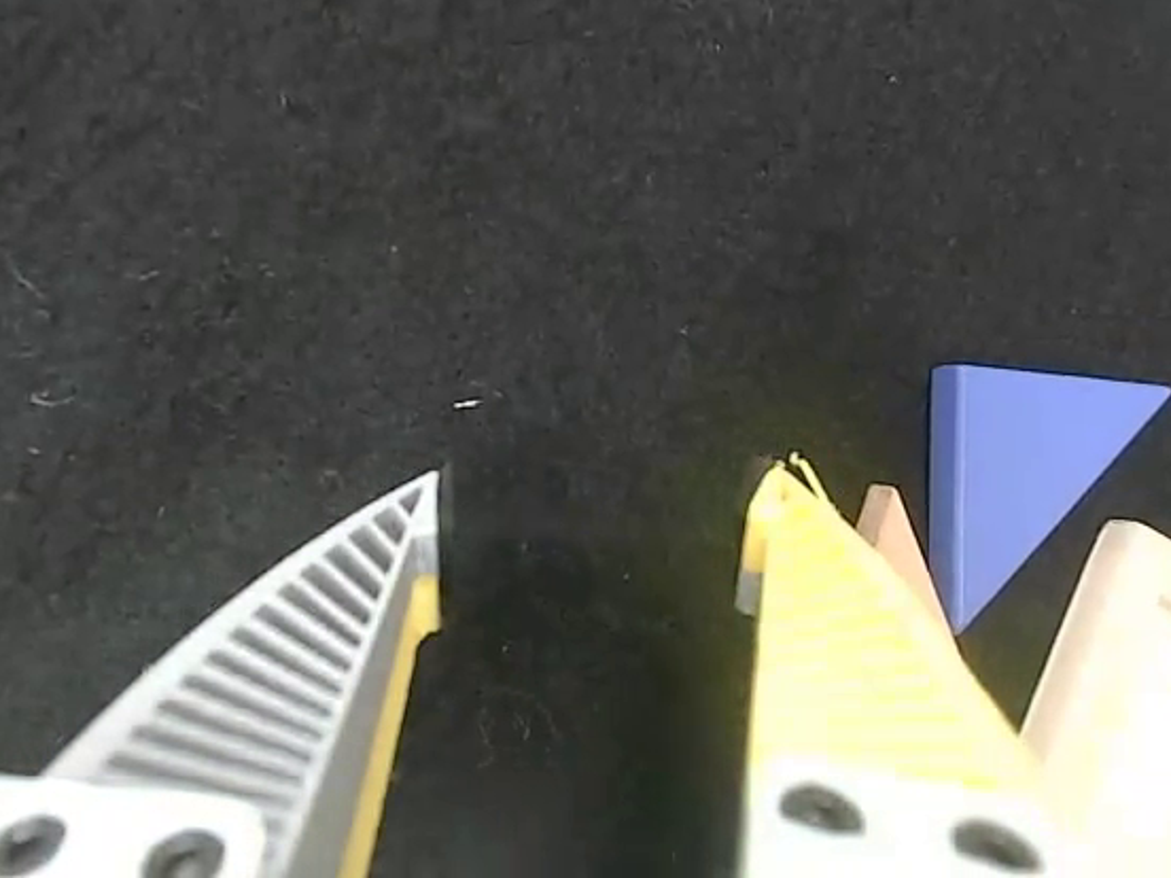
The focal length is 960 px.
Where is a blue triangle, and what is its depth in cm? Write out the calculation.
Pixel: (1010, 457)
Endpoints: (929, 392), (1068, 514)
Size in pixels = √((1068 − 929)² + (514 − 392)²) = 185 px
Real size ≈ 3.2 cm
Depth = focal length × real size ÷ size in pixels = 960 × 3.2 ÷ 185 = 16.6 cm
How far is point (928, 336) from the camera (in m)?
0.178
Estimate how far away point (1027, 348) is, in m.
0.183
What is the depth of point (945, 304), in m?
0.179
